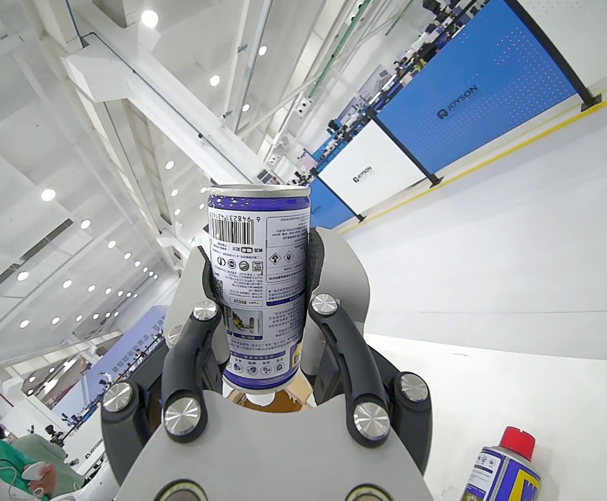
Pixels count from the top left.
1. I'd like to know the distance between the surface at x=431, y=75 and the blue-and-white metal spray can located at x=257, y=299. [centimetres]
I'd say 294.7 centimetres.
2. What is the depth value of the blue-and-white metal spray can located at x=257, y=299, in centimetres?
I'd estimate 11.4 centimetres.
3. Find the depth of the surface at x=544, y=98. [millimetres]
Roughly 1973 millimetres from the viewpoint.
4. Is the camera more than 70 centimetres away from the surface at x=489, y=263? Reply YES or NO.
YES.
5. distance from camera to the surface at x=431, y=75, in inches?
Roughly 91.4 inches from the viewpoint.
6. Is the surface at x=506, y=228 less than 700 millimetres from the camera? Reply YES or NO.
NO.
